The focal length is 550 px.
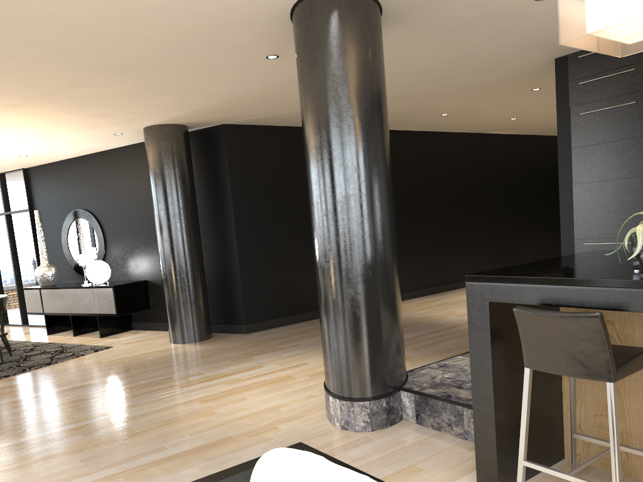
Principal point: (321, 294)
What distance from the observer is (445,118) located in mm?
8149

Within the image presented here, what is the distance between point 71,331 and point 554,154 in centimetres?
984

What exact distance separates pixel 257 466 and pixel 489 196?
9.69 metres

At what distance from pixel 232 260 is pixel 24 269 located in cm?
482

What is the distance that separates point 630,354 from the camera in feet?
7.26

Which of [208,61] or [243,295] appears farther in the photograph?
[243,295]

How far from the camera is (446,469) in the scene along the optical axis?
118 inches

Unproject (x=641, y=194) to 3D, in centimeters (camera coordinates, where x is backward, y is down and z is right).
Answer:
(-485, -87, 280)

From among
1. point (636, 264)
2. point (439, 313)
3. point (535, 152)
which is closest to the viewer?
point (636, 264)

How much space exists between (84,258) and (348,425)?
247 inches

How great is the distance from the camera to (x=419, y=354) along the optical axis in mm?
5476

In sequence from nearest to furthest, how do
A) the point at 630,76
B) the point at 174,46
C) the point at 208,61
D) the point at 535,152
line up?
the point at 174,46, the point at 208,61, the point at 630,76, the point at 535,152

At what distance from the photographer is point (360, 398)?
359 centimetres

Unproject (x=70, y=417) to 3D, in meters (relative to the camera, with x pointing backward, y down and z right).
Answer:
(-4.49, 1.00, -2.04)

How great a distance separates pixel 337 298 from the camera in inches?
140

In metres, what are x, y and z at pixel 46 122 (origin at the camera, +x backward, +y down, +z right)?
(-6.08, -1.89, -3.01)

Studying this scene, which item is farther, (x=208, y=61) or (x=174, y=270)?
(x=174, y=270)

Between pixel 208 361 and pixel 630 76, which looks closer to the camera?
pixel 630 76

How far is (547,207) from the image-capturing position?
1141 centimetres

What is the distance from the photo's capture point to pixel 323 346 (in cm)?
383

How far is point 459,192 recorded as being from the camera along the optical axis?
32.1 ft

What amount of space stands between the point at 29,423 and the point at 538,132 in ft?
32.8

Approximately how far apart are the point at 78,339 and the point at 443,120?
6.33 metres
